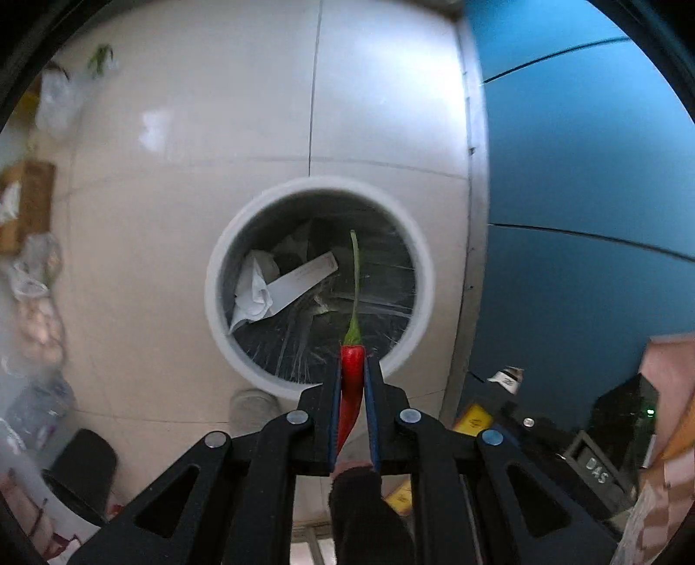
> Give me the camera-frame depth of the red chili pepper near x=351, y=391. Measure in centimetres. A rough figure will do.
13 cm
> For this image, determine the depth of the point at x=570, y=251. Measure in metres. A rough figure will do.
0.30 m
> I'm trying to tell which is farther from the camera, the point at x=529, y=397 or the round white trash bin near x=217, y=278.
the point at x=529, y=397
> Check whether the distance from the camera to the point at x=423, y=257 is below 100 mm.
no
